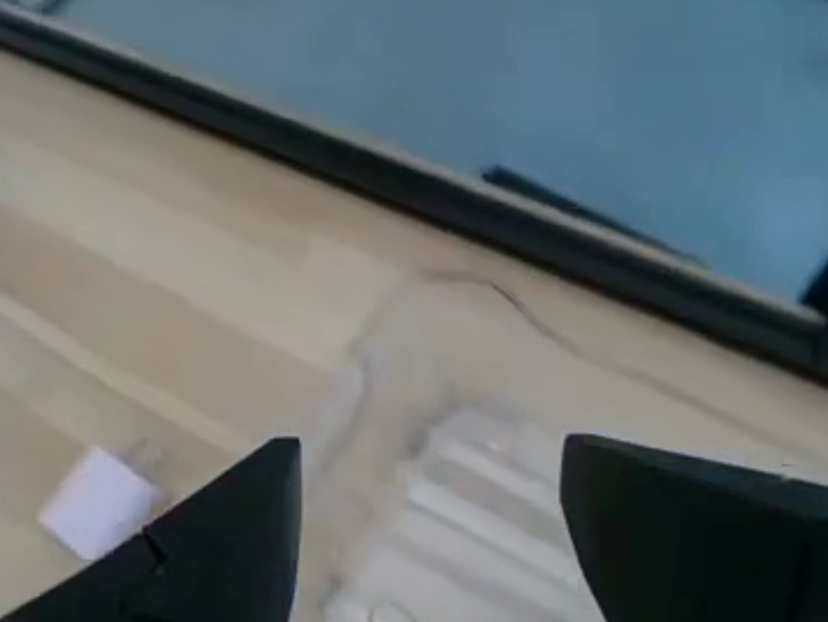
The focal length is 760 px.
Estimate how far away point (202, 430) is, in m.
0.382
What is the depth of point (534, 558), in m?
0.333
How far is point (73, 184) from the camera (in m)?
0.460
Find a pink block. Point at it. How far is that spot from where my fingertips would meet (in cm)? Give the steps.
Where the fingertips would meet: pixel (443, 473), depth ≈ 10.9 cm
Pink block: pixel (103, 497), depth ≈ 34.7 cm
Forward = object depth - fingertip depth = 34.7 - 10.9 = 23.8 cm
Right of the fingertips ≈ -13.4 cm
Down from the fingertips ≈ 5.2 cm
Total distance = √(forward² + right² + down²) = √(23.8² + (-13.4)² + 5.2²) = 27.8 cm
